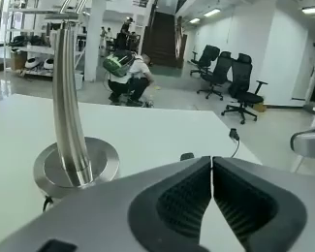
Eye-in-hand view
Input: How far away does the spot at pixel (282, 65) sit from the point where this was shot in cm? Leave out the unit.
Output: 231
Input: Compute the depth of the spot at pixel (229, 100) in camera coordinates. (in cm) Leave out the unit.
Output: 303
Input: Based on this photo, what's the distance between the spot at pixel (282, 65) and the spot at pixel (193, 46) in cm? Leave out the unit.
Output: 334
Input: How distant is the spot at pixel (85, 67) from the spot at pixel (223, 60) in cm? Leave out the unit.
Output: 314
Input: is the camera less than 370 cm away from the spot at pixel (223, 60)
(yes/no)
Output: Yes.
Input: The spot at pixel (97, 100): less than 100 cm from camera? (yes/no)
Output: No.
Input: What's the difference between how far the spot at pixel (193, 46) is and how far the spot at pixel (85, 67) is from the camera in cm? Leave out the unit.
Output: 168
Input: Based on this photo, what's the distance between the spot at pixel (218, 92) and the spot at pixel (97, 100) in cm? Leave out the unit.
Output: 258
